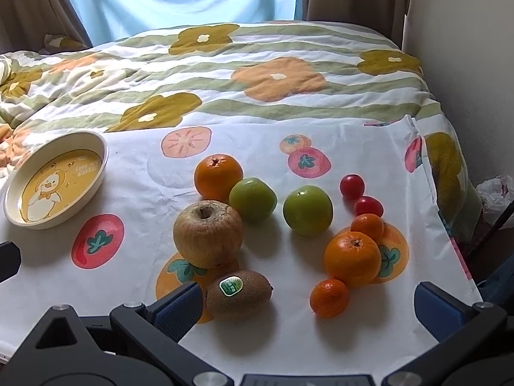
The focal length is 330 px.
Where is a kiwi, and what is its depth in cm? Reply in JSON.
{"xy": [239, 293], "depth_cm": 28.5}
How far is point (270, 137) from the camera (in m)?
0.484
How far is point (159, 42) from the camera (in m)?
1.140
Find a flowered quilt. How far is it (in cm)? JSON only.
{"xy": [295, 72], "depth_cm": 97.1}
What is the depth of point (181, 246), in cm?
30.3
